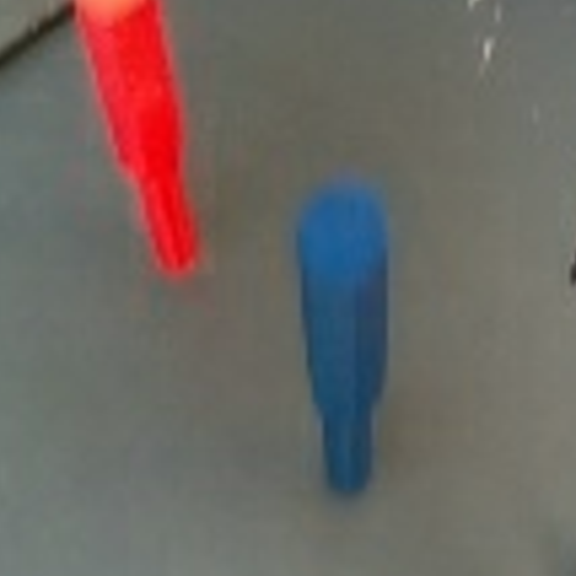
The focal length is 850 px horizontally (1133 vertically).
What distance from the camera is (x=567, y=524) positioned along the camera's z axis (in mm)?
264

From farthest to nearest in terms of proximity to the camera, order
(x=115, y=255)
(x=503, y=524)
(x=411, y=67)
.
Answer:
(x=411, y=67)
(x=115, y=255)
(x=503, y=524)

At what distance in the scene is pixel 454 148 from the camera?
332 millimetres

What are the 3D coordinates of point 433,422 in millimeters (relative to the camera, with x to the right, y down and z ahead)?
(50, 34, 283)

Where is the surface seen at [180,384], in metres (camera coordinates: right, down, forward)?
(-0.036, 0.025, 0.297)

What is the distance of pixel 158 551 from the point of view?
272 mm

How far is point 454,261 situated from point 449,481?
0.066m

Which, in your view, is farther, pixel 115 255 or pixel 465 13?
pixel 465 13

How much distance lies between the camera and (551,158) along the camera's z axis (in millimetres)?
326

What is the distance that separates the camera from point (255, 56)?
0.361 m

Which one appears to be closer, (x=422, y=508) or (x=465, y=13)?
(x=422, y=508)

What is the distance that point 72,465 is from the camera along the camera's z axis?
28.8 centimetres

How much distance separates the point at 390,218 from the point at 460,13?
0.091 meters

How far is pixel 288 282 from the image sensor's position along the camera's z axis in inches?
12.25

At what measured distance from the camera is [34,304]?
1.036ft

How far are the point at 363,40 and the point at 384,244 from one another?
0.599 ft

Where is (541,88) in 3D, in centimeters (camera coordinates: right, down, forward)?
(10.6, -6.3, 34.2)

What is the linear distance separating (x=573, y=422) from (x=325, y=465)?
8.5cm

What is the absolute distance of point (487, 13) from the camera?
363 mm

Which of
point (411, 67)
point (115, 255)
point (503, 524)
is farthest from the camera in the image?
point (411, 67)

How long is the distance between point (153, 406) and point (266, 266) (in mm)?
56
